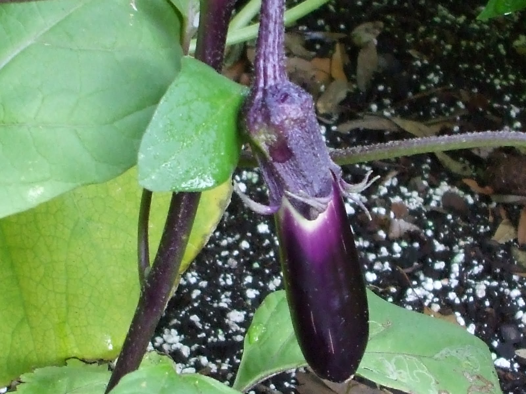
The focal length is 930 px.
Comparing the green leaf seen at [192, 133] and the eggplant stem seen at [143, 236], the smaller distance from the camera belongs to the green leaf.
The green leaf seen at [192, 133] has a width of 0.040 m.
From the image, the width of the eggplant seen at [324, 288] is estimated at 0.028 m.
